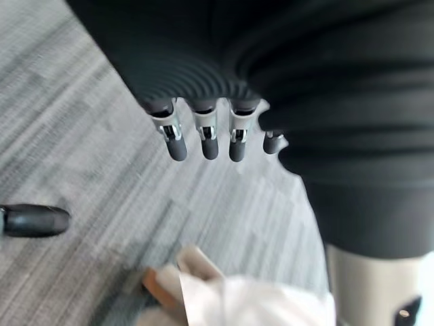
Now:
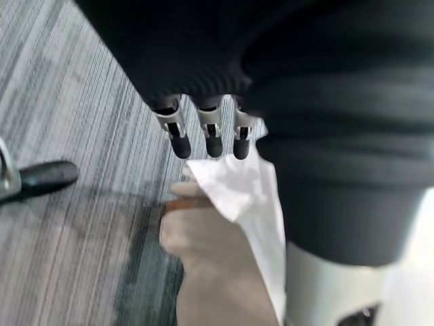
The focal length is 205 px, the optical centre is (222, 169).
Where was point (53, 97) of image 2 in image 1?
[77, 138]
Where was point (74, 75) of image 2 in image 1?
[105, 123]
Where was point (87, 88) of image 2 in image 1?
[113, 137]
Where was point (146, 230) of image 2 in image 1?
[116, 297]
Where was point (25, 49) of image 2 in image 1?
[69, 90]
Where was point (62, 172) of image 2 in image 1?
[53, 217]
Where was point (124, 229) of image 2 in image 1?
[93, 291]
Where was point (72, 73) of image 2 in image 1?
[104, 121]
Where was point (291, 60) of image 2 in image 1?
on the gripper
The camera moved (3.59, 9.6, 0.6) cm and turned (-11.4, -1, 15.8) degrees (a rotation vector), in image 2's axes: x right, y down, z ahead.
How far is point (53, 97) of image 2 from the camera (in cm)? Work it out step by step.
Same point in image 1: (77, 138)
Lens distortion: small
Without the rotation = (77, 138) rotated by (11.4, 1, -15.8) degrees = (69, 138)
Disparity in y = 138 − 97 = 41 px
Pixels from centre = 138 − 169 = -31 px
Depth = (focal length × move down − pixels from centre × move ahead) ÷ disparity = (205 × 9.6 − (-31) × 0.6) ÷ 41 = (1968 − (-18.6)) ÷ 41 = 1986.6 ÷ 41 = 48.5 cm
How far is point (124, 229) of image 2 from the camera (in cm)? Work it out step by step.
Same point in image 1: (93, 291)
Lens distortion: small
Without the rotation = (93, 291) rotated by (11.4, 1, -15.8) degrees = (139, 266)
Disparity in y = 266 − 229 = 37 px
Pixels from centre = 266 − 169 = 97 px
Depth = (focal length × move down − pixels from centre × move ahead) ÷ disparity = (205 × 9.6 − 97 × 0.6) ÷ 37 = (1968 − 58.2) ÷ 37 = 1909.8 ÷ 37 = 51.6 cm
